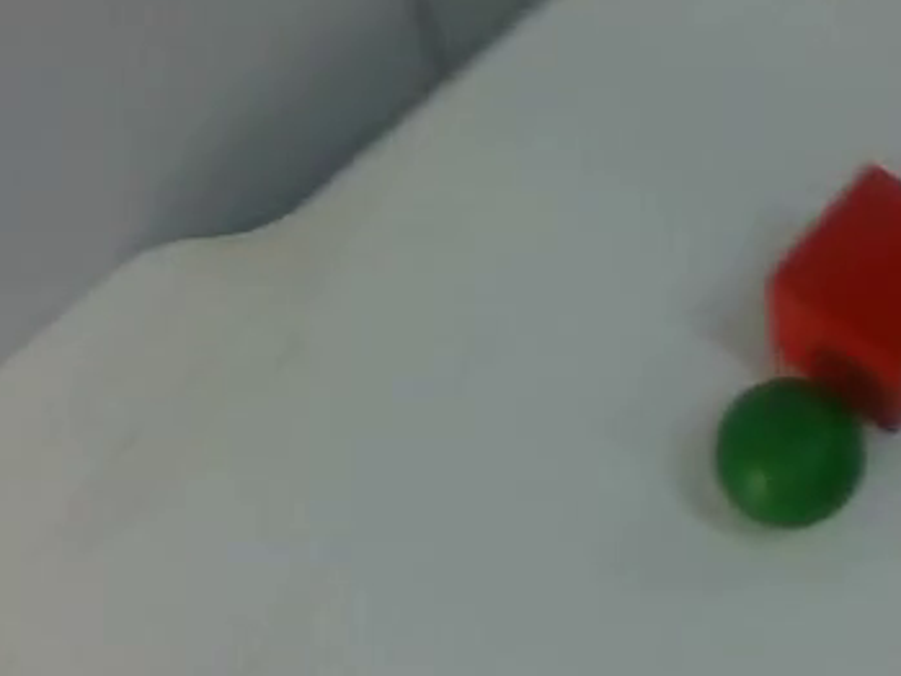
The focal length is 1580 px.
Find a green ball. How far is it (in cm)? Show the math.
Position in the image: (793, 450)
Opposite edges: (723, 413), (848, 496)
Size in the image = √((848 − 723)² + (496 − 413)²) = 150 px
Real size ≈ 4.3 cm
Depth = focal length × real size / size in the image = 1580 × 4.3 / 150 = 45.3 cm
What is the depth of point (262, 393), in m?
0.526
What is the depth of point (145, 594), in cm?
50.4
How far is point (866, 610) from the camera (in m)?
0.464
